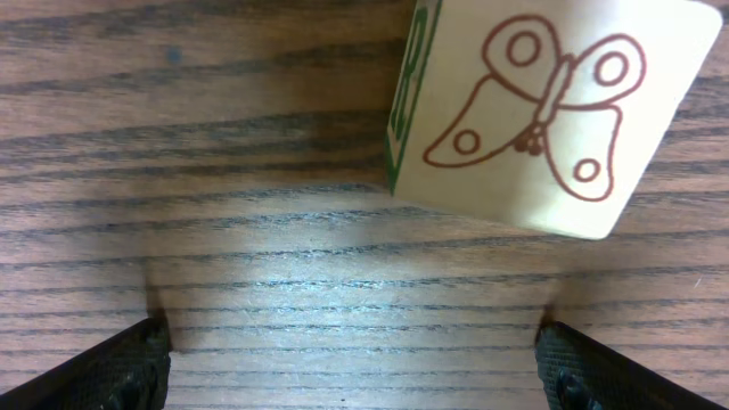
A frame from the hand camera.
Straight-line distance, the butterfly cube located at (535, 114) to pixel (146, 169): 3.0 inches.
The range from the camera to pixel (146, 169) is 3.1 inches.
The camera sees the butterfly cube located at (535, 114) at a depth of 1.7 inches.
